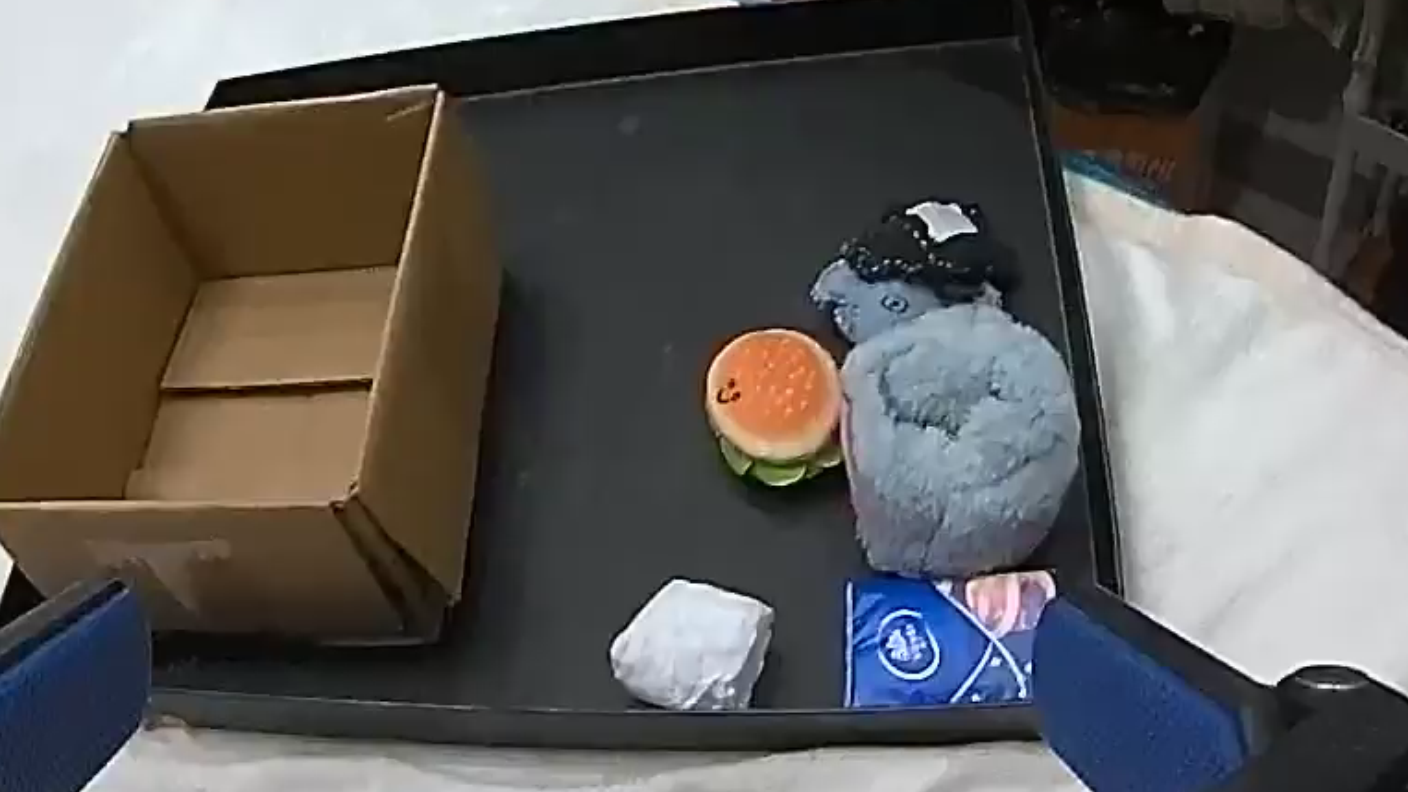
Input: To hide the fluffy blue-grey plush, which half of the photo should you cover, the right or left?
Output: right
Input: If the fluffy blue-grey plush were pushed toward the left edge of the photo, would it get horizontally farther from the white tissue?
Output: no
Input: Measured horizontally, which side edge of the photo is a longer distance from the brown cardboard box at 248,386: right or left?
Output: right
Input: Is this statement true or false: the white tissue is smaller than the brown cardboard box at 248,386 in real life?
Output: true
